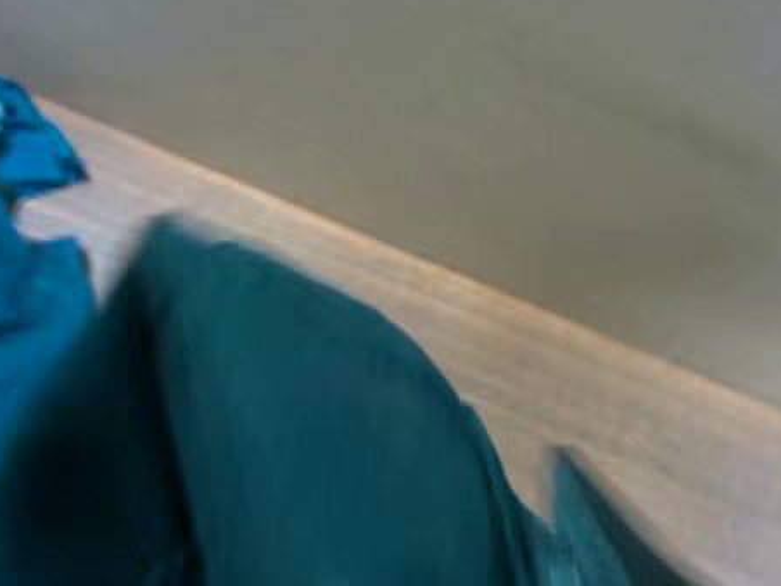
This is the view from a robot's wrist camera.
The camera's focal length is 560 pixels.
The along-axis distance from the fingertips to the dark fabric at (0,303) works out to 7.8 in.
The sideways correction needed to align the end effector with the dark fabric at (0,303) is 10.0 in left.
